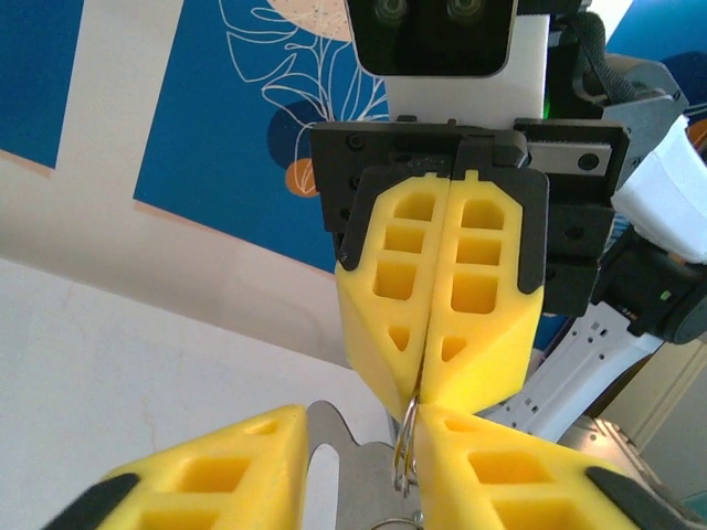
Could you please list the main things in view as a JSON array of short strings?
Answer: ["yellow gripper fingers", "robot arm", "metal rings", "flat silvery metal piece", "blue wall art", "white surface"]
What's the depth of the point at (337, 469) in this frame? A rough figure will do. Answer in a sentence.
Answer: The point at (337, 469) is at a depth of 54 cm.
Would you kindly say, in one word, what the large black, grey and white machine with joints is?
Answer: robot
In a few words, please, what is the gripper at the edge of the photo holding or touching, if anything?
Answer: A flat silvery metal piece with rings
